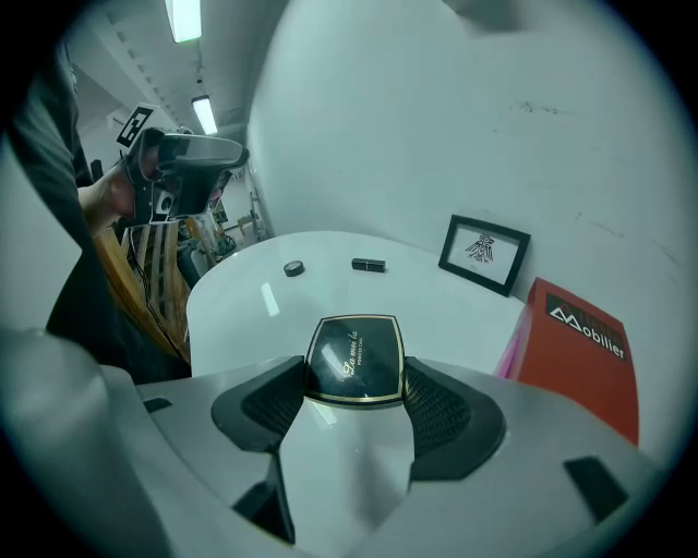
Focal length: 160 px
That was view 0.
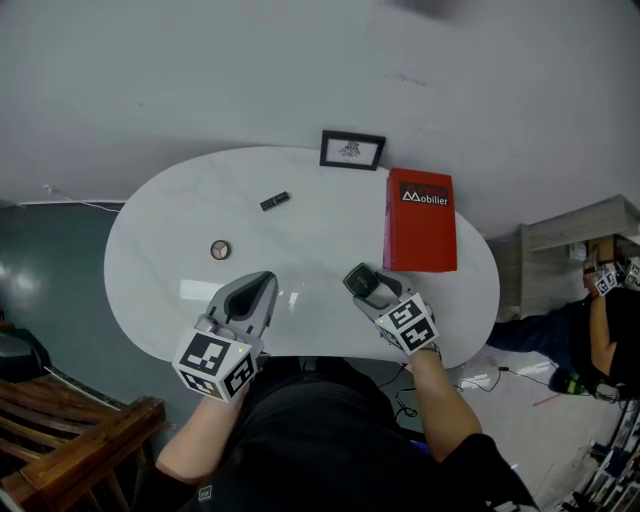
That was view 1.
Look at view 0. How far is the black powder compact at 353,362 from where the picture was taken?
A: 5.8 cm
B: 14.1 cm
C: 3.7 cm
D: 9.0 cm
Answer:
D: 9.0 cm
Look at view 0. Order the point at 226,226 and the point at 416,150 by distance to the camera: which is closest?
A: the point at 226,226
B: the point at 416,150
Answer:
B: the point at 416,150
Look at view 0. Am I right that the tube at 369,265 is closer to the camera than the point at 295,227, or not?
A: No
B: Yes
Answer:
B: Yes
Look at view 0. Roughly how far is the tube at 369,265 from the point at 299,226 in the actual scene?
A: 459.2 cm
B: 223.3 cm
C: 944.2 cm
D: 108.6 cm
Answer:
D: 108.6 cm
